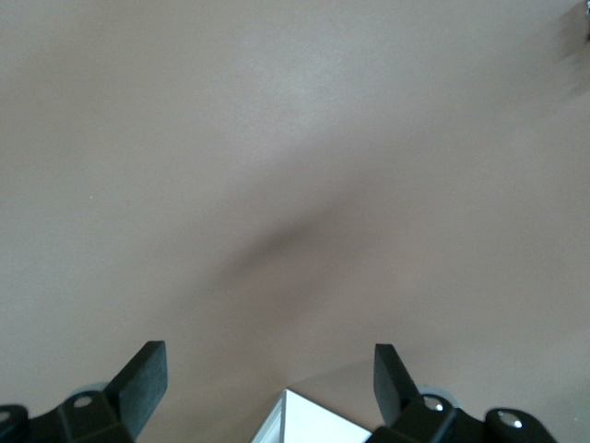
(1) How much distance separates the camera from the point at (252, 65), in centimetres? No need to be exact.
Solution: 37 cm
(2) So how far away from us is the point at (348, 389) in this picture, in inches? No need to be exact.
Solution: 18 in
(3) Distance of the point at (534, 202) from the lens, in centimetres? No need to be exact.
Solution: 41 cm
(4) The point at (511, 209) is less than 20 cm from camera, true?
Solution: No
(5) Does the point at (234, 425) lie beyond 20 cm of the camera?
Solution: Yes
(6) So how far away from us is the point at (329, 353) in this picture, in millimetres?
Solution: 453 mm
